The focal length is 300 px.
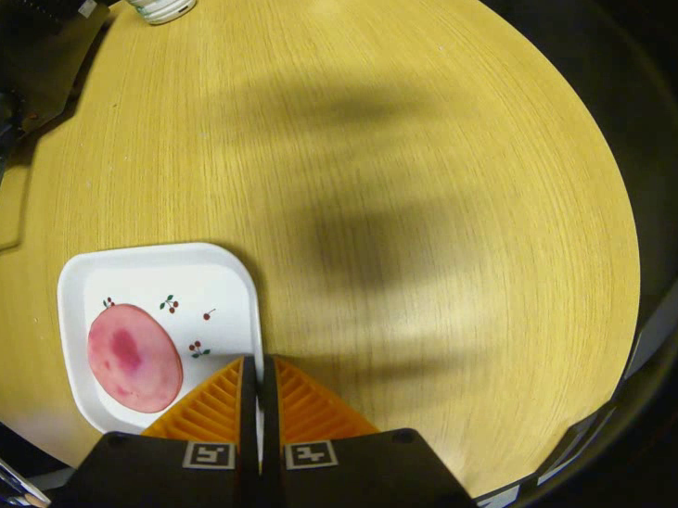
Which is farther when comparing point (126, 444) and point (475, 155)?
point (475, 155)

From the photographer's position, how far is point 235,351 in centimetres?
15.7

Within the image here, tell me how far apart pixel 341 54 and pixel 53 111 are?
0.895 ft

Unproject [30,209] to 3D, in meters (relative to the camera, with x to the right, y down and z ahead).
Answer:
(-0.301, -0.048, 0.181)

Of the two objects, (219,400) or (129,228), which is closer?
(219,400)

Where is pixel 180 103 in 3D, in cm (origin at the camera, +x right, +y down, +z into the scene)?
(-10.9, -12.8, 17.4)

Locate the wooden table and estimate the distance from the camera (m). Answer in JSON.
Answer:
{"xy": [404, 172], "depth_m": 0.161}

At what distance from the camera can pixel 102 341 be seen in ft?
0.505

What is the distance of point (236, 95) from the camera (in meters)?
0.171

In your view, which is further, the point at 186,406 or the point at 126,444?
the point at 186,406

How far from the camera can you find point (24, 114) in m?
0.136

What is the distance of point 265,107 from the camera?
6.65 inches

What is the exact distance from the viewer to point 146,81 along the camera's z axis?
0.179 metres

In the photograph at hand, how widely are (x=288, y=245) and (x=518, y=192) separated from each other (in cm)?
14.2

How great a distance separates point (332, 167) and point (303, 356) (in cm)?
12.2

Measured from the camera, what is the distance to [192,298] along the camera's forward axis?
0.528 ft

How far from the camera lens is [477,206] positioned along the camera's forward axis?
15.8 cm

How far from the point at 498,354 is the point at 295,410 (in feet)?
0.406
